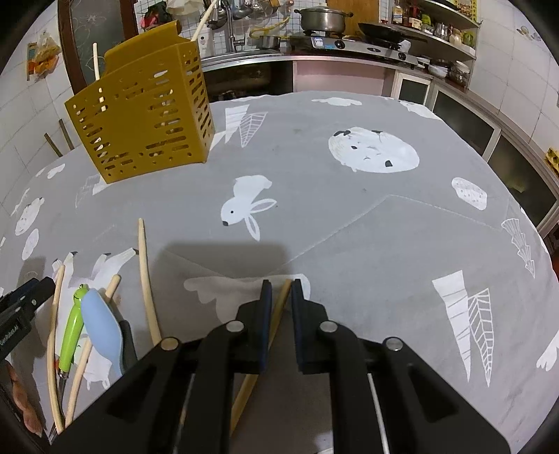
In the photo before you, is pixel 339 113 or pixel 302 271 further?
pixel 339 113

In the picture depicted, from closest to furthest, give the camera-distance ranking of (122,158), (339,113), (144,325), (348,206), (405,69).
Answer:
(144,325)
(348,206)
(122,158)
(339,113)
(405,69)

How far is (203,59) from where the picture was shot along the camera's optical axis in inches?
34.74

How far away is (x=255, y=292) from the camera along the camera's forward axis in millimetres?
127

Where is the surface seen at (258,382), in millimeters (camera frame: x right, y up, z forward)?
(-12, -82, 93)

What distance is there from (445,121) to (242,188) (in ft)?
4.718

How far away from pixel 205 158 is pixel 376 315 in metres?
0.211

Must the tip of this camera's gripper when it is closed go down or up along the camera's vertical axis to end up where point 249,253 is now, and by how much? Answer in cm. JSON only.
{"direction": "up", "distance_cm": 2.0}

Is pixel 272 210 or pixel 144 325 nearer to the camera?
pixel 144 325

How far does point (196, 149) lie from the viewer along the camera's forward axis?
0.660ft

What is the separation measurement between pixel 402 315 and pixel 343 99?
32.4 cm

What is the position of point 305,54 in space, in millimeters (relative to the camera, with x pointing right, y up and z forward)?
(112, 785, 725)

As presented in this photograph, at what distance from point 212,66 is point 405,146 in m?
0.820

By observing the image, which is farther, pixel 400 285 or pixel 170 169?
pixel 170 169

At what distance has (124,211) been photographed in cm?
17.4

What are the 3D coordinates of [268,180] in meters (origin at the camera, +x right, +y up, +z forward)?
(-0.010, 0.043, 0.185)

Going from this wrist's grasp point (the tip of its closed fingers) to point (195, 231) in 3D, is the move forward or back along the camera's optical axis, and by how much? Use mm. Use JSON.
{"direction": "forward", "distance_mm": 26}

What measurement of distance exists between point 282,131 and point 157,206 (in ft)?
0.527

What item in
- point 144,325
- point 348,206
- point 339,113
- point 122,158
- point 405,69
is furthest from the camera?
point 405,69

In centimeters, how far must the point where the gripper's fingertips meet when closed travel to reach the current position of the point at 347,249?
5.1

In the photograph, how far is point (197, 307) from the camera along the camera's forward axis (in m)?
0.121

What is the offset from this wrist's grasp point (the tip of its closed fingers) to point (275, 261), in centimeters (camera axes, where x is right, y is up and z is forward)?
(-0.4, 1.6, 1.0)

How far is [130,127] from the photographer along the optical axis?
6.41 inches

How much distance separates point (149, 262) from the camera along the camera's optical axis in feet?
0.457

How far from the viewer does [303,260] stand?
0.454 feet

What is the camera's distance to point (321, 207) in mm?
164

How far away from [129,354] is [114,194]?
180 millimetres
